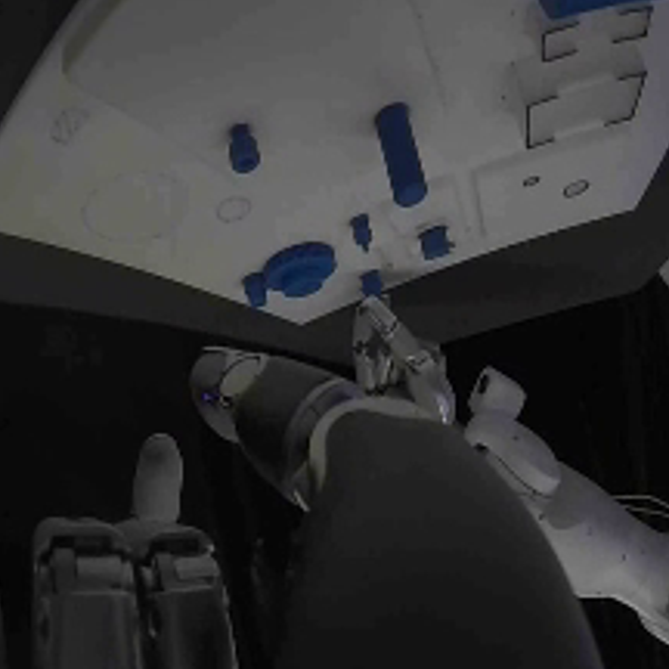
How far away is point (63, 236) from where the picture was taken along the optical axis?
22.3cm

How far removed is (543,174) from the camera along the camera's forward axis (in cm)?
29.2

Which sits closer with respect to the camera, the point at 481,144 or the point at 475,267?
the point at 481,144

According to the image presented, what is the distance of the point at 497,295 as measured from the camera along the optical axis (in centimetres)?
59.8

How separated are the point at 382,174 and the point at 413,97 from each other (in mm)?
79

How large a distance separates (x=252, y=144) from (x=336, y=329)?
0.422 meters

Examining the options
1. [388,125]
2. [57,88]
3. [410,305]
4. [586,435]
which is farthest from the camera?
[586,435]

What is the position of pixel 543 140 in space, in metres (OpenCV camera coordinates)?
(0.122, -0.094, 0.230)

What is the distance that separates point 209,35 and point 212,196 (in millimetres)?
117

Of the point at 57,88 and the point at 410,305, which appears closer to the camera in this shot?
the point at 57,88

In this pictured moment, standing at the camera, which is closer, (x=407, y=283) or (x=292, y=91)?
(x=292, y=91)

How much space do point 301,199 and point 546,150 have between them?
0.168 metres

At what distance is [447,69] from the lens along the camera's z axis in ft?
0.660

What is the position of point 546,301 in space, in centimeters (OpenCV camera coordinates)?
(35.2, -5.8, 66.8)

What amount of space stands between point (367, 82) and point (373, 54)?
0.047 feet

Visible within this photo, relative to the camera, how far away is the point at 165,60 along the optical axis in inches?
5.49

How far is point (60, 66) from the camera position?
13.3cm

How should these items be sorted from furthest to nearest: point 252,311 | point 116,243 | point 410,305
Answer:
point 410,305, point 252,311, point 116,243

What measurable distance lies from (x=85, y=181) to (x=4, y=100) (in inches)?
2.33

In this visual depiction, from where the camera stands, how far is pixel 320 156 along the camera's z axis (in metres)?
0.221

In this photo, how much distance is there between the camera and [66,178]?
0.608 ft

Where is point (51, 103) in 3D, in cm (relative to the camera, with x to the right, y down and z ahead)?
(-11.2, -8.7, 14.5)

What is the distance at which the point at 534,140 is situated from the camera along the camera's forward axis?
228mm
